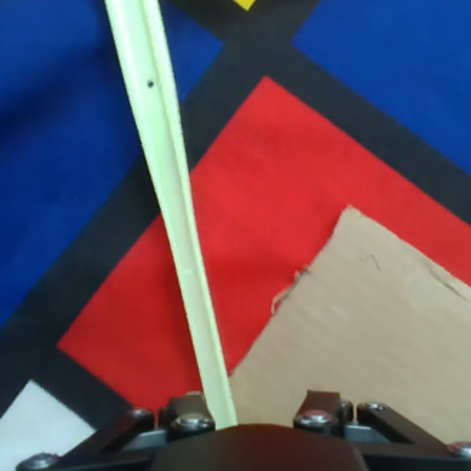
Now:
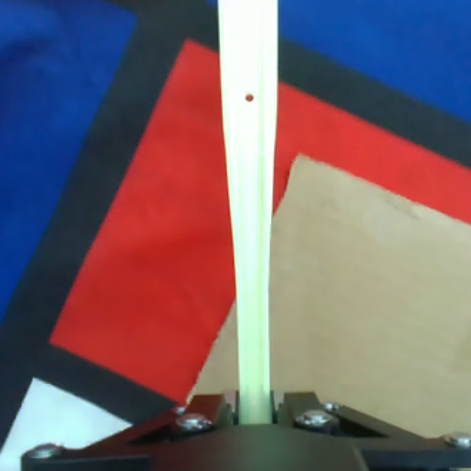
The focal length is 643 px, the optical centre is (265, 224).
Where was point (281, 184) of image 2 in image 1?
[327, 232]
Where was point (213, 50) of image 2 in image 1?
[288, 91]
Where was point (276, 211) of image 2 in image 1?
[316, 257]
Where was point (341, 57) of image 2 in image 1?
[407, 123]
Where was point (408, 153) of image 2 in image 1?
[456, 228]
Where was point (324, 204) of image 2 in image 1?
[365, 261]
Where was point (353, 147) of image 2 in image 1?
[403, 211]
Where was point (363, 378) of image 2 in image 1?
hidden
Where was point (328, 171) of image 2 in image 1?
[375, 230]
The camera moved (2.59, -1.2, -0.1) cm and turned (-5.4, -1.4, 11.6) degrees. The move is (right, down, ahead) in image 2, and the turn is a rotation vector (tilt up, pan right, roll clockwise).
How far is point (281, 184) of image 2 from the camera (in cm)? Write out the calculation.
In image 1: (327, 232)
Lens distortion: small
Without the rotation = (327, 232) rotated by (5.4, 1.4, -11.6) degrees = (337, 157)
Shift in x = 337 - 281 = 56 px
Pixels from centre = 337 - 265 = 72 px
Depth = (focal length · move right - pixels from centre · move ahead) / shift = (643 · 2.59 - 72 · (-0.1)) / 56 = (1665.37 - (-7.2)) / 56 = 1672.57 / 56 = 29.9 cm
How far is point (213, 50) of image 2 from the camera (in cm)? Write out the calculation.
In image 1: (288, 91)
Lens distortion: small
Without the rotation = (288, 91) rotated by (5.4, 1.4, -11.6) degrees = (270, 23)
Shift in x = 270 - 213 = 57 px
Pixels from centre = 270 - 265 = 5 px
Depth = (focal length · move right - pixels from centre · move ahead) / shift = (643 · 2.59 - 5 · (-0.1)) / 57 = (1665.37 - (-0.5)) / 57 = 1665.87 / 57 = 29.2 cm
